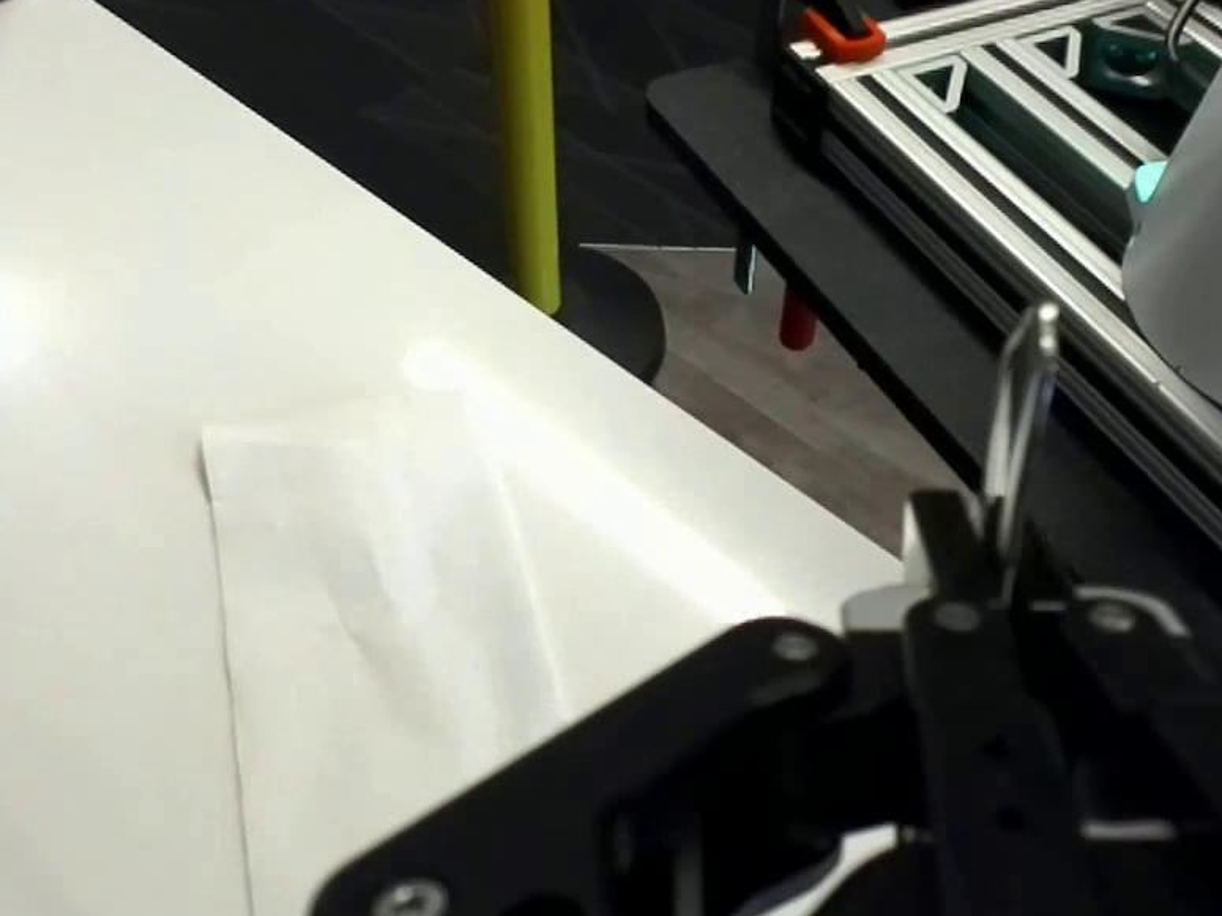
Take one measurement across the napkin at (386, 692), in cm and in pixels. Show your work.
True size ≈ 8.3 cm
Endpoints: (234, 709), (555, 675)
Size in the image = √((555 − 234)² + (709 − 675)²) = 323 px
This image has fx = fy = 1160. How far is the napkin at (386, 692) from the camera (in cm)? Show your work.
Distance from the camera = focal length × true size / size in the image = 1160 × 8.3 / 323 = 29.8 cm
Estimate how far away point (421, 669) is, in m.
0.315
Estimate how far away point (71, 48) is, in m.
0.494
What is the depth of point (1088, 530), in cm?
43.0
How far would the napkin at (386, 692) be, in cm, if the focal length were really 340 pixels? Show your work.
Distance from the camera = focal length × true size / size in the image = 340 × 8.3 / 323 = 8.7 cm
